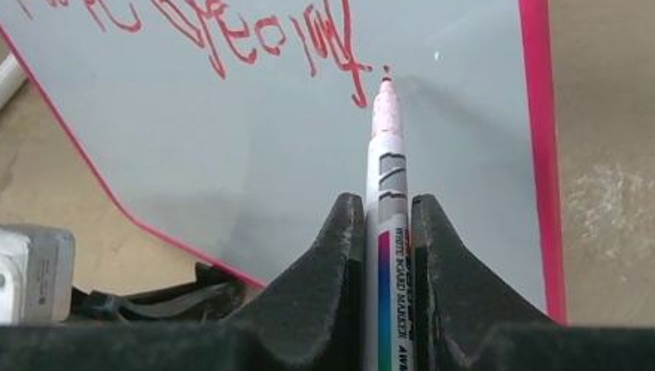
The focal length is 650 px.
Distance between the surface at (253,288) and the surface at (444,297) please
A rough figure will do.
The direct distance between the surface at (253,288) and the surface at (444,297) works out to 35 cm.
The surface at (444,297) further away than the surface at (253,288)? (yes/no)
no
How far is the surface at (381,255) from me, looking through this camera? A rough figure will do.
The surface at (381,255) has a depth from the camera of 11 cm.
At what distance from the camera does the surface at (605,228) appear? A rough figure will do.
In camera coordinates, the surface at (605,228) has a depth of 34 cm.
